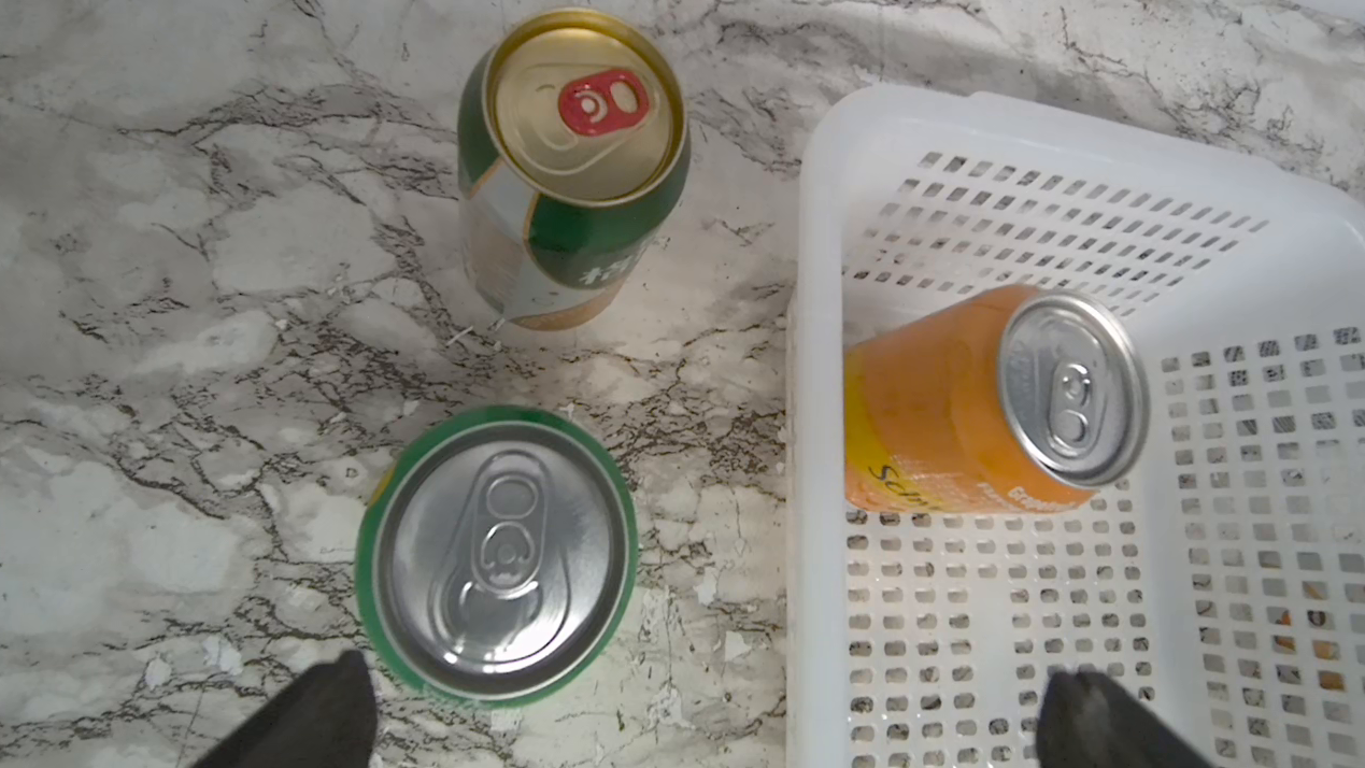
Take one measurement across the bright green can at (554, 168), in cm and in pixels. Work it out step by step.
Physical span ≈ 6.0 cm
Endpoints: (460, 172), (688, 164)
Span in the image = √((688 − 460)² + (172 − 164)²) = 228 px
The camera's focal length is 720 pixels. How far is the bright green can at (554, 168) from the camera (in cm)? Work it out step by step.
Distance from the camera = focal length × physical span ÷ span in the image = 720 × 6.0 ÷ 228 = 18.9 cm
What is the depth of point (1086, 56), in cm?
41.8
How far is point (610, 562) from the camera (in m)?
0.165
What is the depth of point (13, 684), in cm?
21.1
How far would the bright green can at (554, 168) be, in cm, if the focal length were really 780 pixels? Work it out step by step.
Distance from the camera = focal length × physical span ÷ span in the image = 780 × 6.0 ÷ 228 = 20.5 cm
